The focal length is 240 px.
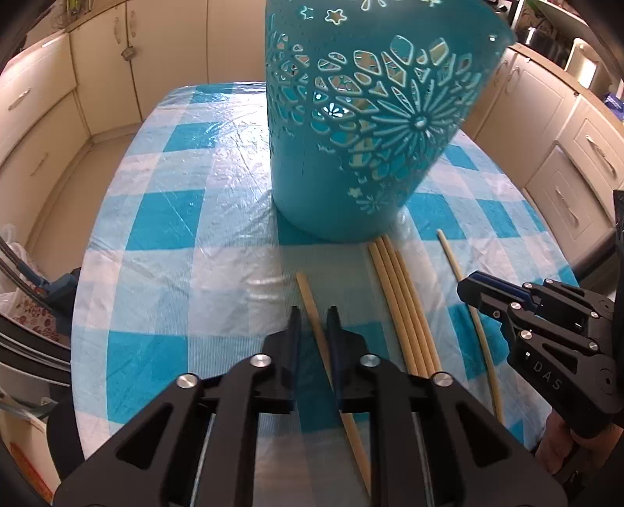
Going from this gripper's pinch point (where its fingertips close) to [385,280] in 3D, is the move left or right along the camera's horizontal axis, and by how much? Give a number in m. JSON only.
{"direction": "right", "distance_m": 0.048}

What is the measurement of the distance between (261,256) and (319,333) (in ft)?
0.193

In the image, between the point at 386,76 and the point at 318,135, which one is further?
the point at 318,135

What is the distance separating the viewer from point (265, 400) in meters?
0.063

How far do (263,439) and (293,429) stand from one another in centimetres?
1.6

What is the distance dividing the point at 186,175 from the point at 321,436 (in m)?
0.208

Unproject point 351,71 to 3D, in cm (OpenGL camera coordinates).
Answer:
(1.4, 6.3, -6.4)

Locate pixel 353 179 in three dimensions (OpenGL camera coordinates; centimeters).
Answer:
(2.1, 3.5, -11.0)

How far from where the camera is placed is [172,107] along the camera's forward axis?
9.18 inches

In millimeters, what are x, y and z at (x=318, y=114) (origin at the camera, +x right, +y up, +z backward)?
(4, 56, -86)

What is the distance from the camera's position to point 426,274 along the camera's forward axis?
6.22 inches

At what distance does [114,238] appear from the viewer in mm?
133

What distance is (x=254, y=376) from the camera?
0.226ft

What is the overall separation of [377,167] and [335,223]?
0.050 meters

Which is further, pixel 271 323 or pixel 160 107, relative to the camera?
pixel 160 107

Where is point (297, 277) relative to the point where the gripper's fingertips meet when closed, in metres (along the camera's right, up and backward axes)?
(-0.007, 0.020, -0.013)

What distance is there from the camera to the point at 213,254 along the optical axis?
0.142 meters

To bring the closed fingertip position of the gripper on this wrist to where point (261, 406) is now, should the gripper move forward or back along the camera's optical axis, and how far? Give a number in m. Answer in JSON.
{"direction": "back", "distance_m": 0.067}

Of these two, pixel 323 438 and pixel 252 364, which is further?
pixel 323 438

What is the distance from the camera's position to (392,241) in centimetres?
16.9

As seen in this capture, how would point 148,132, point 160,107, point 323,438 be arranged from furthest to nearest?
1. point 160,107
2. point 148,132
3. point 323,438

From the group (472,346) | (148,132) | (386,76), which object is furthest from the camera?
(148,132)

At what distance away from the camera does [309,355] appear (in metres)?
0.119

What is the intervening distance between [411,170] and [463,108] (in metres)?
0.042

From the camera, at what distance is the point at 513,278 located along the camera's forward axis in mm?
169

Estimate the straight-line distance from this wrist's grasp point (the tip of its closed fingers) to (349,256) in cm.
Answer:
5.0

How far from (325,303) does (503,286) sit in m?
0.118
